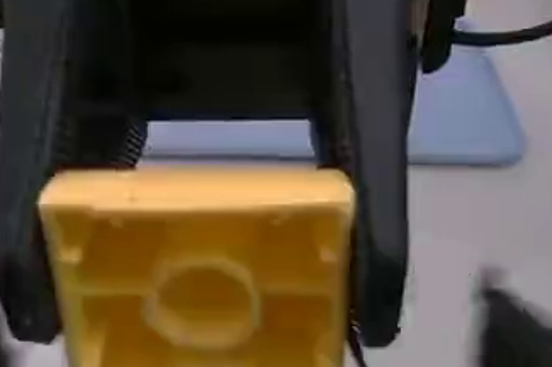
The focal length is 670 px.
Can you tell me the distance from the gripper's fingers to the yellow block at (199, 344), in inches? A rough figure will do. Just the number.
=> 1
